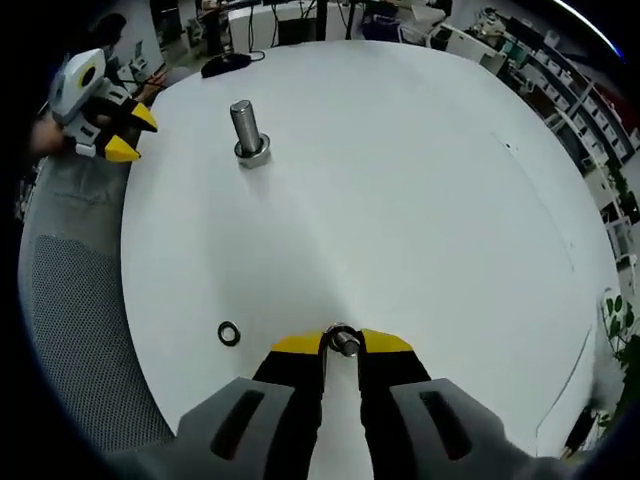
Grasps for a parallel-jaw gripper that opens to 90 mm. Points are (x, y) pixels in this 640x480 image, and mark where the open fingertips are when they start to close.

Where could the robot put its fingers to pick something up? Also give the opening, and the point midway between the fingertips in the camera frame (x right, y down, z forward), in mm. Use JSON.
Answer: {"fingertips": [[226, 139], [268, 123]], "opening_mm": 42, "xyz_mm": [-78, -97, 162]}

